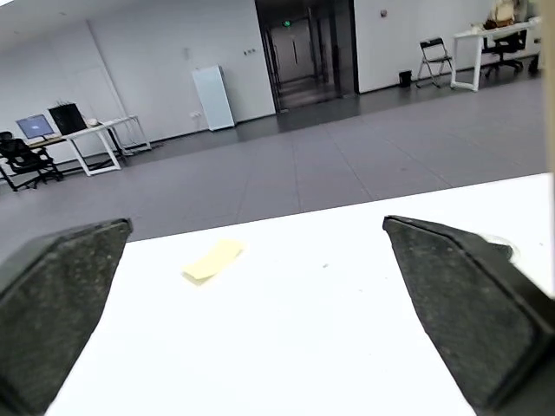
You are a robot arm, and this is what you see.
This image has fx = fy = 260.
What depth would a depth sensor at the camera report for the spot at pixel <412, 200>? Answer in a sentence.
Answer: The estimated depth of the spot at pixel <412, 200> from the camera is 17 inches.
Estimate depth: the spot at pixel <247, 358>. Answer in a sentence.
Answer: The distance from the camera to the spot at pixel <247, 358> is 10 inches.
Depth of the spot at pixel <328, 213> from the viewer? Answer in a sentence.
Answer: The spot at pixel <328, 213> sits 18 inches from the camera.
